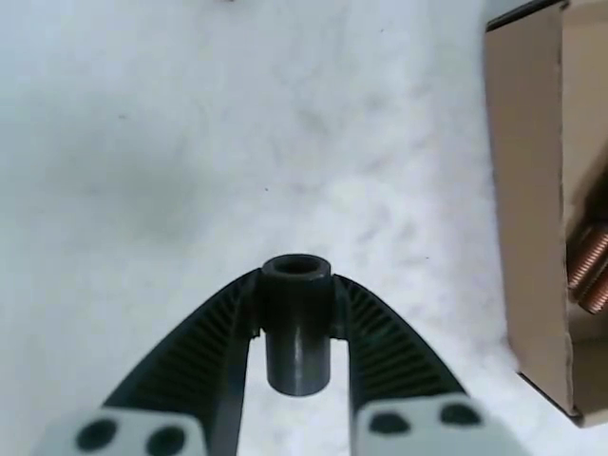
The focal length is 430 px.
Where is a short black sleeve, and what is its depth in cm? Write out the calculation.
Position in the image: (297, 332)
Endpoints: (295, 255), (295, 396)
Size in pixels = 396 - 255 = 141 px
True size ≈ 4.2 cm
Depth = focal length * true size / size in pixels = 430 * 4.2 / 141 = 12.8 cm
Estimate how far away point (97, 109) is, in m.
0.155
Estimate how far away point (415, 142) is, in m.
0.176
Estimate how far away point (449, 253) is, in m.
0.187
